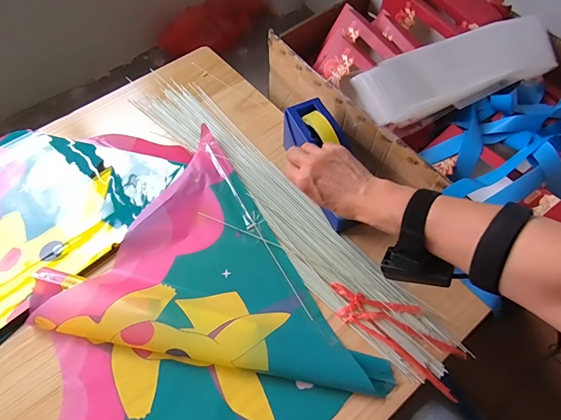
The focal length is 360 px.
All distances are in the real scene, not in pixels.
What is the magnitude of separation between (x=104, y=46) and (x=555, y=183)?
66.12 inches

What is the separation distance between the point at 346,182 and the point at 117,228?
38.6cm

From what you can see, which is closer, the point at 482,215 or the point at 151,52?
the point at 482,215

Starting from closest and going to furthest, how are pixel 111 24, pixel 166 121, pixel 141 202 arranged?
pixel 141 202, pixel 166 121, pixel 111 24

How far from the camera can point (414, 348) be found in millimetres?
473

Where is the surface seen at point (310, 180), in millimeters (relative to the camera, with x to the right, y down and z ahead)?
(34, -34, 403)

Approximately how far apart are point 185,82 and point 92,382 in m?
0.57

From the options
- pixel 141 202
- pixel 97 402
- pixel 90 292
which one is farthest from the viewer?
pixel 141 202

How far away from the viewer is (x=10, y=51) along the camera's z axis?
1.37 meters

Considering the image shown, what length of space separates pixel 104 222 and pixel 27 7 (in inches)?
49.99

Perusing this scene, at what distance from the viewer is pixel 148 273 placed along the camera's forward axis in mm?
542

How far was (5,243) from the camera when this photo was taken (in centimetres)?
56.7

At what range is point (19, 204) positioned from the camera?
0.61 metres

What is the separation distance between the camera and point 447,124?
55.0 centimetres

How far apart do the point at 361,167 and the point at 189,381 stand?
351mm

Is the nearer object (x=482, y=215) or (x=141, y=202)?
(x=482, y=215)

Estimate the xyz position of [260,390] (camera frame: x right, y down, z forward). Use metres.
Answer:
(-0.026, 0.232, 0.460)

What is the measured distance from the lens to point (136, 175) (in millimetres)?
626

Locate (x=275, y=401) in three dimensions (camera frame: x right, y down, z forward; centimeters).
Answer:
(-0.6, 24.4, 45.3)

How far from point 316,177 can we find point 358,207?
0.190 feet

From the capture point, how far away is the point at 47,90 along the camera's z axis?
149.9 cm

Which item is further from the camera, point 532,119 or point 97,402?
point 532,119

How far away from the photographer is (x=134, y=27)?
61.13 inches
